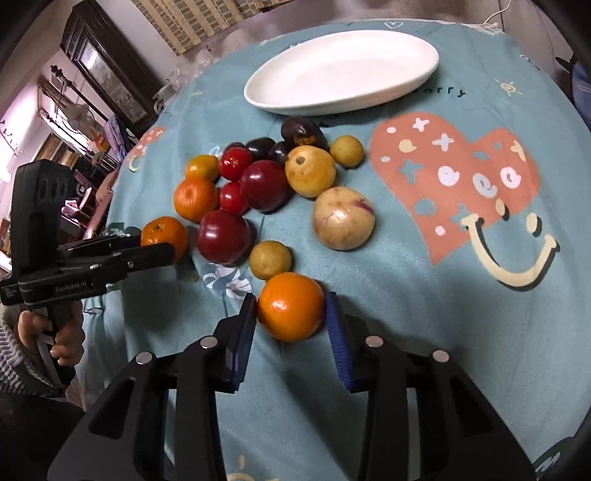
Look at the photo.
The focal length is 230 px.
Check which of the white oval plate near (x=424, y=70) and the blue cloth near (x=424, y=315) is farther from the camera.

white oval plate

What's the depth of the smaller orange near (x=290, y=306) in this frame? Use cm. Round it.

11

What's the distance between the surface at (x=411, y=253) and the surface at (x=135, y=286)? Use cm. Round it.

26

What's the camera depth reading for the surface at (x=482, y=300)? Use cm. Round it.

9

